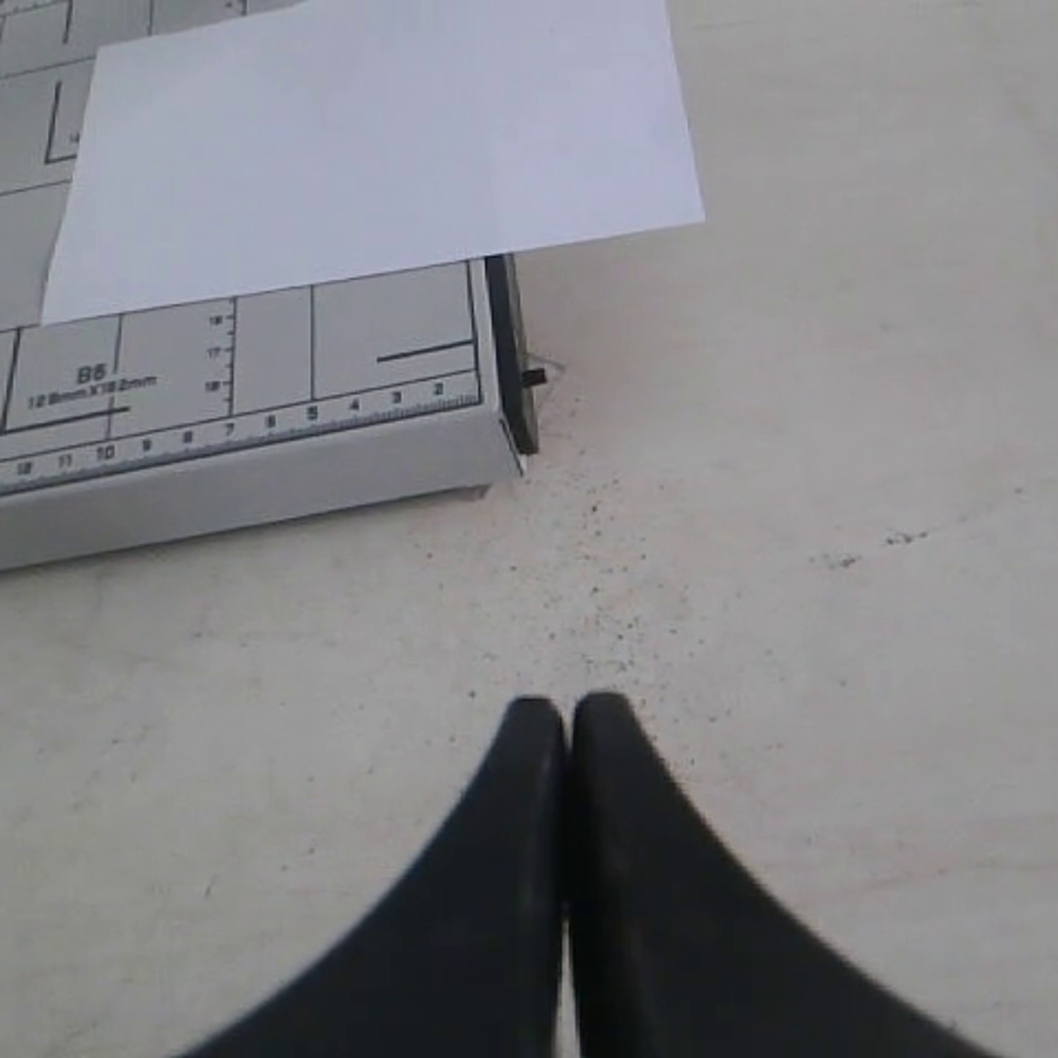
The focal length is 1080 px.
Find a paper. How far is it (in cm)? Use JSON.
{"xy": [318, 142], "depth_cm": 29.2}
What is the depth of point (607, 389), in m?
0.28
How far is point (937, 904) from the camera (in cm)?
21.3
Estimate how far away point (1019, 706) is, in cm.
22.8
